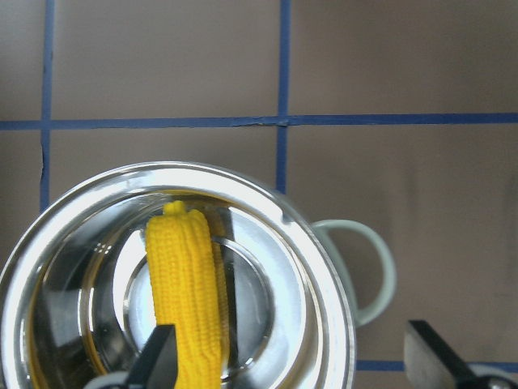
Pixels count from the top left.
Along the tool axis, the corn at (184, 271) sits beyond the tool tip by 12.0 cm.
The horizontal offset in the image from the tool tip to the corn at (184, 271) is 7.0 cm left.
